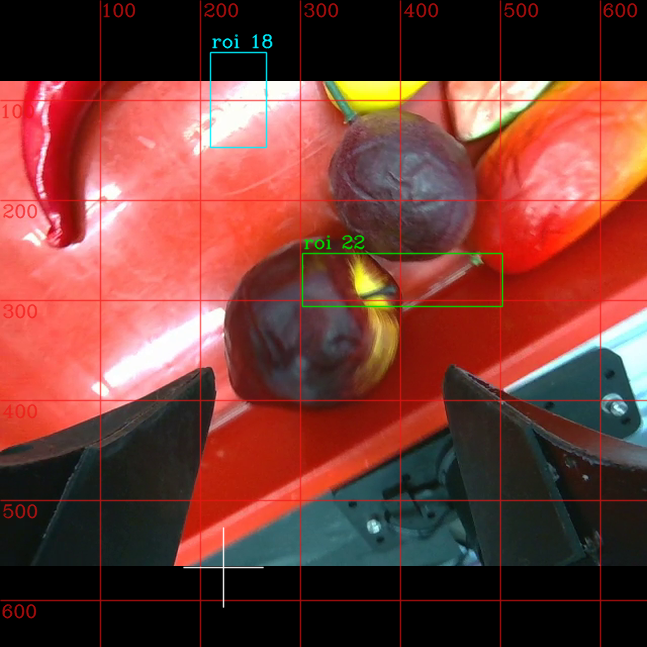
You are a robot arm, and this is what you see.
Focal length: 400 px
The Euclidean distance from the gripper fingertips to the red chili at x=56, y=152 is 14.5cm.
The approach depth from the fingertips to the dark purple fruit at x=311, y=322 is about 1.0cm.
